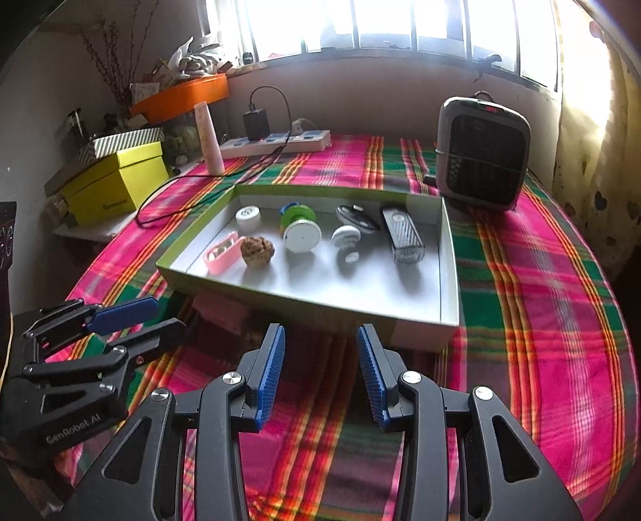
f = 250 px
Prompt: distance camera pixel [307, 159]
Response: approximately 399mm

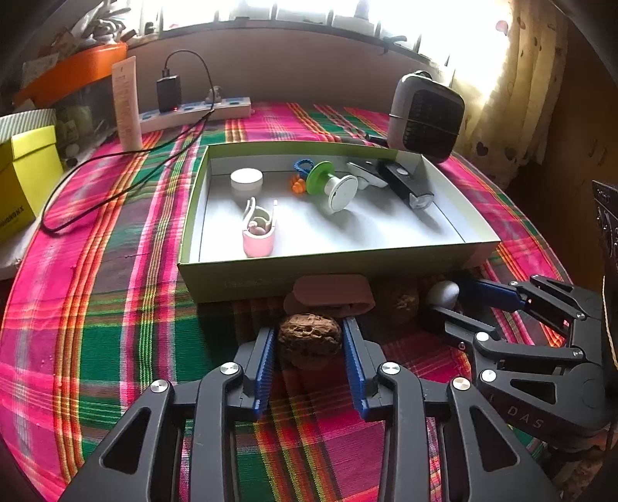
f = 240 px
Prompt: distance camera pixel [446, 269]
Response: approximately 166mm

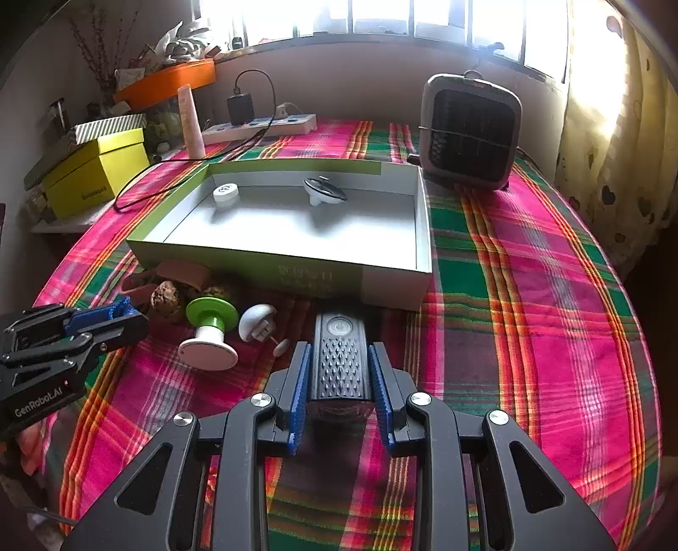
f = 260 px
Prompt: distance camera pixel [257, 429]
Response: approximately 68mm

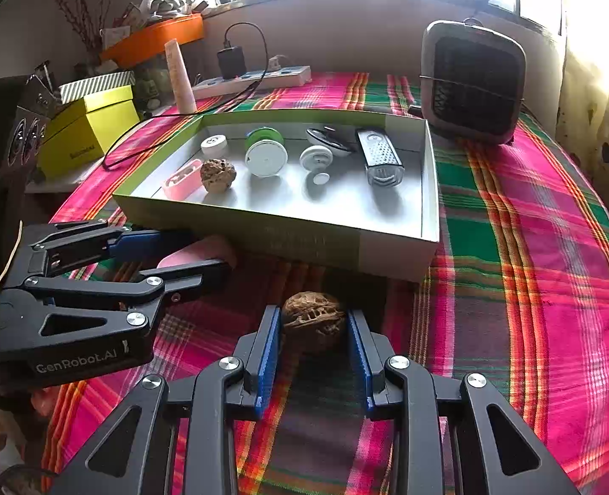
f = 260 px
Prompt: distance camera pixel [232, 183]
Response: approximately 211mm

